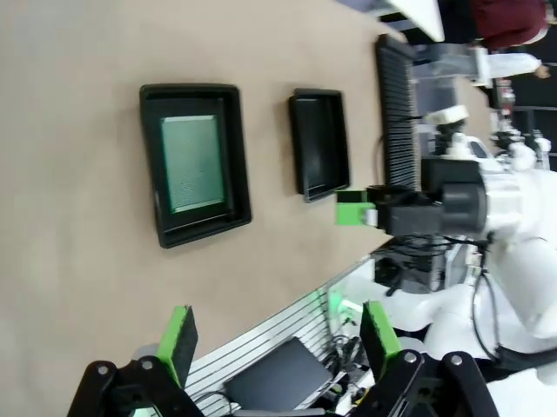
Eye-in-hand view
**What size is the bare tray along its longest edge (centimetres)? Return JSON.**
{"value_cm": 19.7}

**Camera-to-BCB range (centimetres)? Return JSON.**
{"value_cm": 40.0}

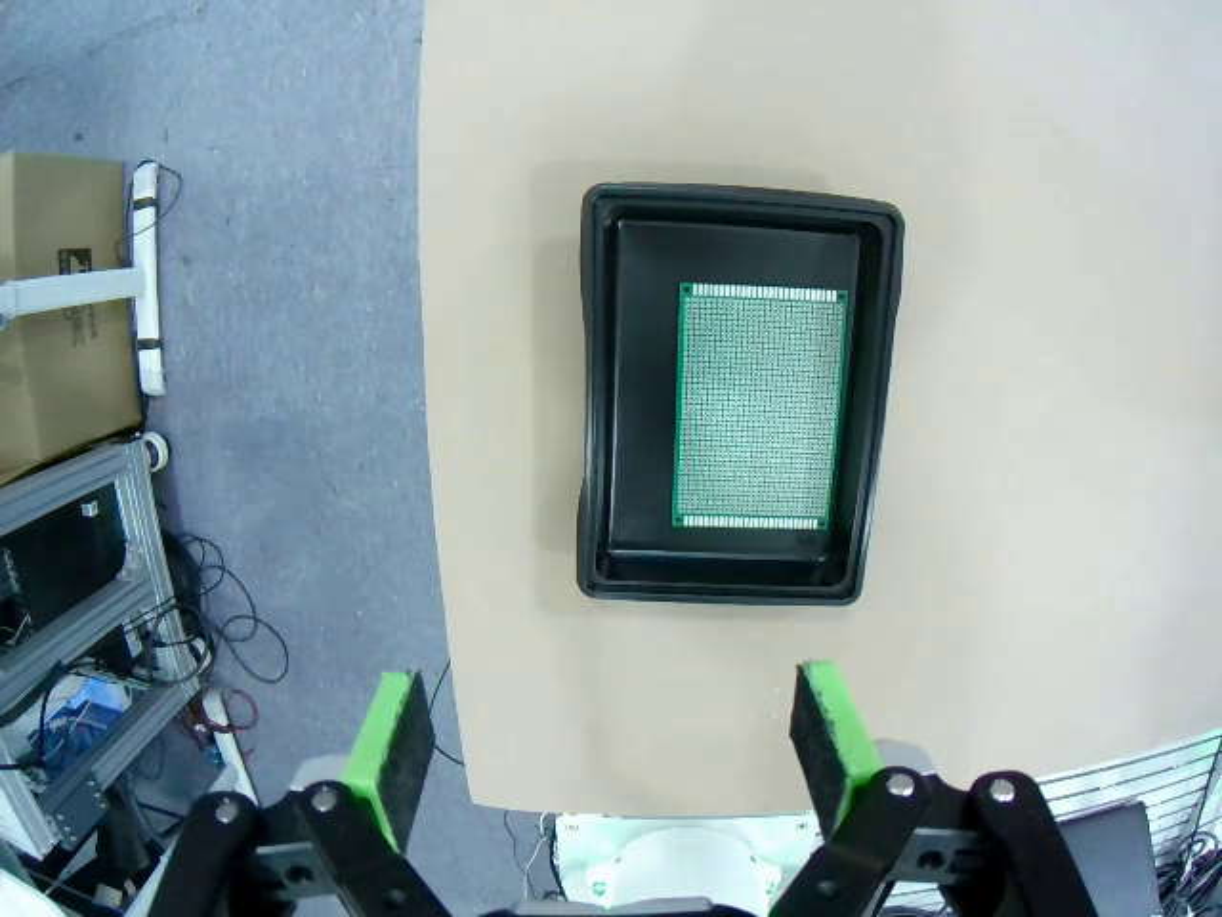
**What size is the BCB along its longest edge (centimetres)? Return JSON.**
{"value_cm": 11.7}

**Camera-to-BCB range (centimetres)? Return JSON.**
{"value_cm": 31.8}

